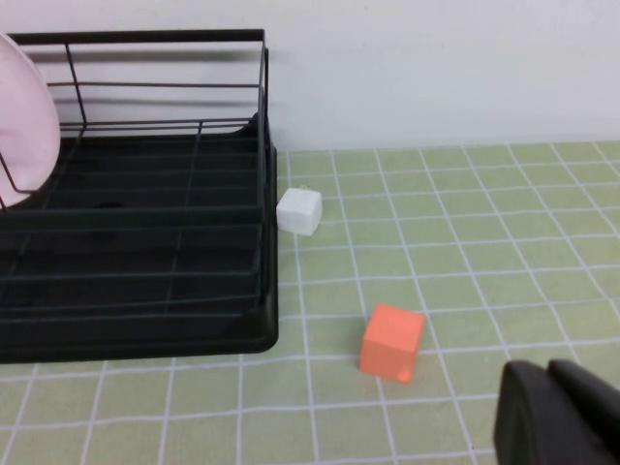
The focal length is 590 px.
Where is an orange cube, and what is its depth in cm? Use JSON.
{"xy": [391, 342], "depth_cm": 38.5}
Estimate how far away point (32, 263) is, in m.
0.460
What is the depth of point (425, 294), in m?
0.460
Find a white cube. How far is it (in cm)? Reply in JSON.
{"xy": [298, 210], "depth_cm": 50.6}
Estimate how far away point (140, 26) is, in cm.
57.6
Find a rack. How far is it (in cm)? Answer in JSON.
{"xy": [145, 38], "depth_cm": 56.0}
